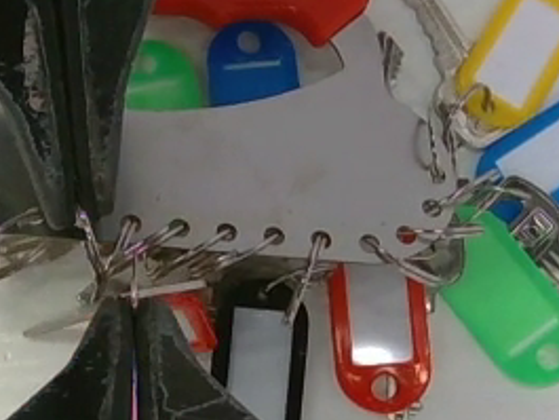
Which of point (x=36, y=193) or point (x=494, y=207) is the shorter distance from the camera? Use a full sentence.
Of the two, point (x=36, y=193) and point (x=494, y=207), the one nearest the camera is point (x=36, y=193).

What depth does the camera see point (x=384, y=36) at? [cm] Use a full sentence.
Point (x=384, y=36) has a depth from the camera of 21.0 centimetres.

Please report the distance between the lens and point (x=431, y=389). [cm] Use a full sentence.
From the lens, point (x=431, y=389) is about 20.5 centimetres away.

Determine whether point (x=524, y=127) is positioned at a distance of less than 28 centimetres from the camera. Write 1 for yes and 0 for no.
1

